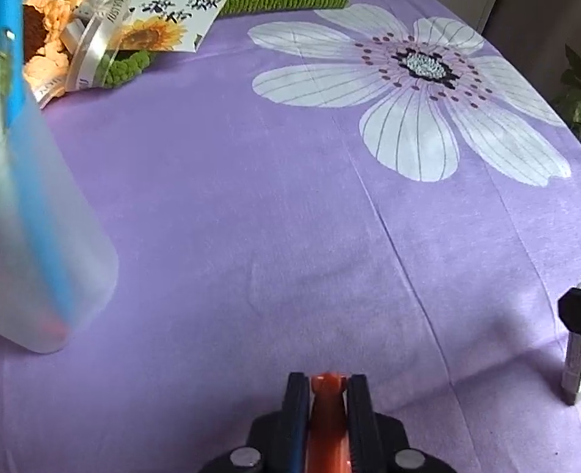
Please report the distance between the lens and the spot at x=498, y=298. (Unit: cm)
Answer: Depth: 16 centimeters.
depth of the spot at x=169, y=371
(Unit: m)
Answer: About 0.14 meters.
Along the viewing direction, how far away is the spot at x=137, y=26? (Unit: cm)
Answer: Around 23 centimeters.
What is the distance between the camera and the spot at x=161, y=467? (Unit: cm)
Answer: That's 12 centimeters.
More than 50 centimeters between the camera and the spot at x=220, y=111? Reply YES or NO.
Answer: NO
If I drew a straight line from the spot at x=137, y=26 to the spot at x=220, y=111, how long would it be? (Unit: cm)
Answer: roughly 11 centimeters
